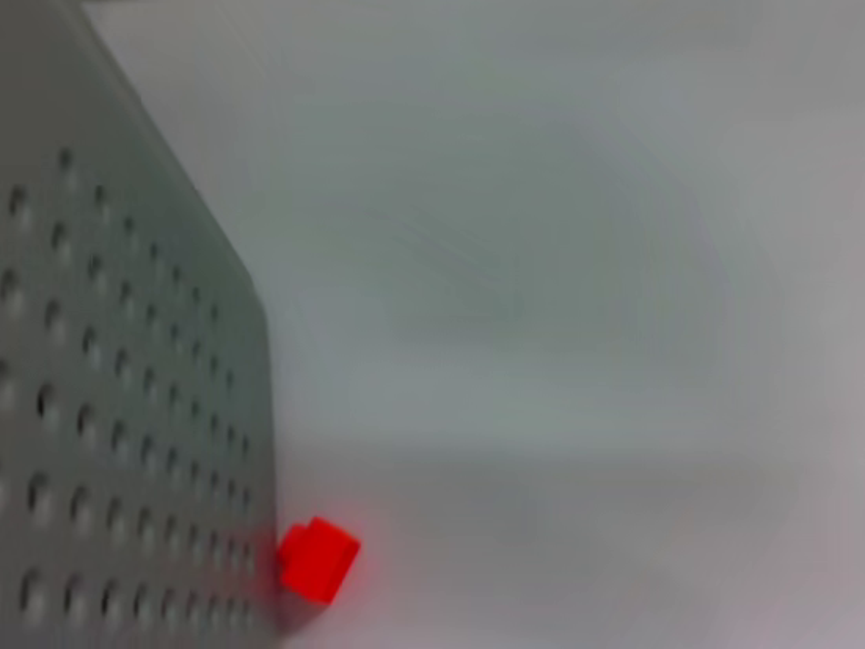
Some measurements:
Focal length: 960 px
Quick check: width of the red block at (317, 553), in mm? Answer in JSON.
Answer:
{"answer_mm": 15}
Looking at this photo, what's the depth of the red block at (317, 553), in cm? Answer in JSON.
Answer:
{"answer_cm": 19.8}
